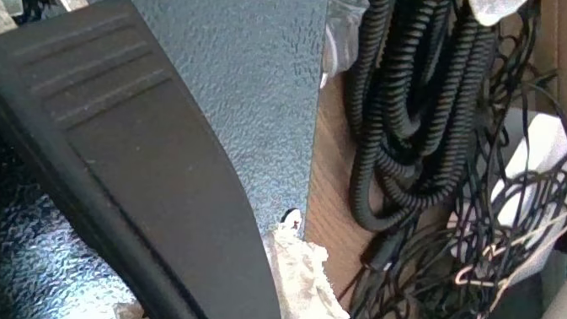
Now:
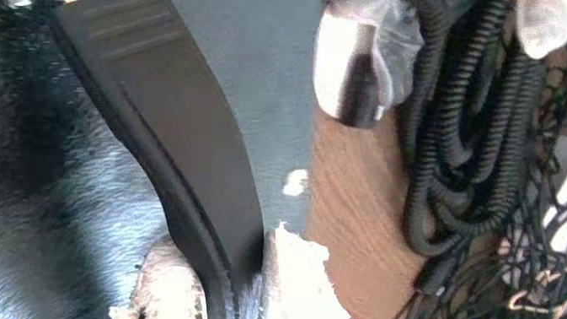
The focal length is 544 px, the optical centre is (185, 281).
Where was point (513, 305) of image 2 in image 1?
[459, 280]
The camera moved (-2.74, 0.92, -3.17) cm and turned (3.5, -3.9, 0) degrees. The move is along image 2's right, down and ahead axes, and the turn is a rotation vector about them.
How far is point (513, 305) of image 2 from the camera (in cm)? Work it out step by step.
In image 1: (459, 280)
Lens distortion: small
Corrected for the turn = (459, 280) rotated by (-3.5, 3.9, 0) degrees = (508, 314)
Parallax in y = 314 - 305 = 9 px, too small to triangulate
Depth by eye ≈ 79.1 cm
